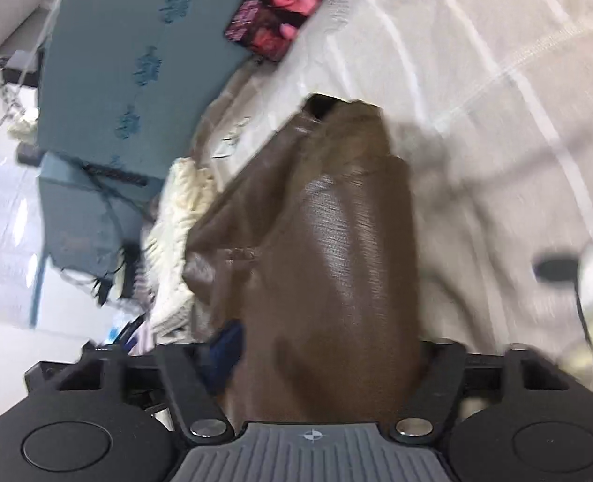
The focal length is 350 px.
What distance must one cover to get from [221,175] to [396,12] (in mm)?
269

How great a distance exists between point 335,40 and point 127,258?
613 millimetres

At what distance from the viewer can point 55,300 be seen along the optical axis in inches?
74.04

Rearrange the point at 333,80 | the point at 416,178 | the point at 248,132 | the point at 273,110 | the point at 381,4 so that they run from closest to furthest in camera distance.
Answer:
the point at 416,178 < the point at 381,4 < the point at 333,80 < the point at 273,110 < the point at 248,132

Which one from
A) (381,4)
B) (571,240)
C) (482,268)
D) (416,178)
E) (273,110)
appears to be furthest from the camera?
(273,110)

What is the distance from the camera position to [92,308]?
6.595ft

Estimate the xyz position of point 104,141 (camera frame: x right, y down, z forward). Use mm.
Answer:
(-269, -138, 424)

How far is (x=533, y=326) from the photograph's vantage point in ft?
0.323

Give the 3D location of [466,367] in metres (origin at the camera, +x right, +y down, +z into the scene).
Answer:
(0.044, 0.033, 0.079)

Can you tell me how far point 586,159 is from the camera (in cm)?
9.1

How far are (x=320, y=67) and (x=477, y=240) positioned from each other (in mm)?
208

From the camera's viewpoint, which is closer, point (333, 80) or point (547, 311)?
point (547, 311)

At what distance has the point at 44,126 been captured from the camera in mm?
369

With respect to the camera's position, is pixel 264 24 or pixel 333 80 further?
pixel 264 24

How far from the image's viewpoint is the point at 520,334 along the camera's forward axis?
0.102 metres

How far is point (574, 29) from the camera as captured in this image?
91 mm

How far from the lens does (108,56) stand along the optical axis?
1.089 ft

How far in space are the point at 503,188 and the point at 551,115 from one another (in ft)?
0.125

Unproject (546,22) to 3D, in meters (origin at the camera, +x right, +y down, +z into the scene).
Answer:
(0.110, -0.098, 0.102)

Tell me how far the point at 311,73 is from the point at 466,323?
24.2 centimetres

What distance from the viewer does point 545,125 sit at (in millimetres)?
107

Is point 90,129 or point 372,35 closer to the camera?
point 372,35

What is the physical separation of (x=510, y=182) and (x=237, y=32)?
1.143ft
